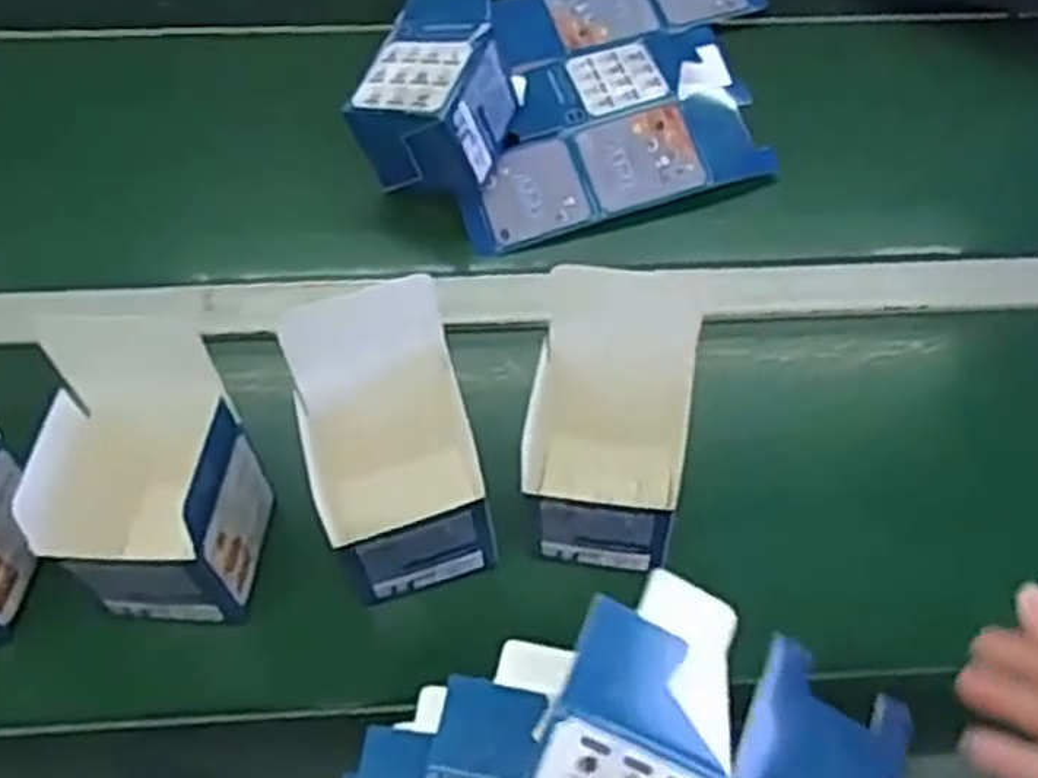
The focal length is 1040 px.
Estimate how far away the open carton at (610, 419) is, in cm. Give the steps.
Endpoints: (626, 270), (588, 565)
Physical size ~ 18.7 cm
Size in the image = sqrt((626 - 588)**2 + (565 - 270)**2) = 297 px
Depth = focal length * physical size / size in the image = 1040 * 18.7 / 297 = 65.5 cm
